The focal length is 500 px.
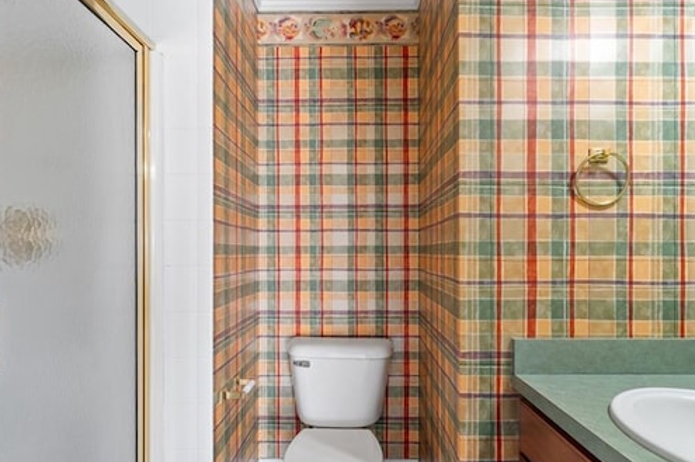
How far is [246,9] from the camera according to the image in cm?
219

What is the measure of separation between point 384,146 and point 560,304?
4.07 feet

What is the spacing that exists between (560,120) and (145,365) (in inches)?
58.1

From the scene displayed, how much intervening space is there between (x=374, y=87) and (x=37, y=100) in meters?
1.61

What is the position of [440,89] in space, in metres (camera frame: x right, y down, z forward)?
(0.33, -0.51, 1.81)

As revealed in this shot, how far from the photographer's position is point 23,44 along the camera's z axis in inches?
41.8

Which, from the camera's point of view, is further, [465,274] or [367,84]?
[367,84]

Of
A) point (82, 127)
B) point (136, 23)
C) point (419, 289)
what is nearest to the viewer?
point (82, 127)

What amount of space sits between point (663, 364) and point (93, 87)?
1.75 meters

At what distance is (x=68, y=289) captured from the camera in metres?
1.18

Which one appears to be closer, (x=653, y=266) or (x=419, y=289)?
(x=653, y=266)

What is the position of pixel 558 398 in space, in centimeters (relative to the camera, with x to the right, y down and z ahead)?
(52, 41, 121)

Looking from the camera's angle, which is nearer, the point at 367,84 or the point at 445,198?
the point at 445,198

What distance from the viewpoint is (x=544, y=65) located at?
4.83 ft

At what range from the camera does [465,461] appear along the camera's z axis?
4.72ft

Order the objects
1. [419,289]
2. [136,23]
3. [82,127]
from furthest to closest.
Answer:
[419,289]
[136,23]
[82,127]

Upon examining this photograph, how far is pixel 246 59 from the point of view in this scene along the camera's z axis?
7.17ft

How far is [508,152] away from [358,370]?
46.2 inches

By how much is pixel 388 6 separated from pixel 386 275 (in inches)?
50.7

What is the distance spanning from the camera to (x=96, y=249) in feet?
4.35

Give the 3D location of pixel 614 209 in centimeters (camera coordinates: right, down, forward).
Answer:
(78, -6, 146)

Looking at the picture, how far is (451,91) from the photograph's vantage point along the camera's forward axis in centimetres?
158

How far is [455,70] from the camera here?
1511 millimetres
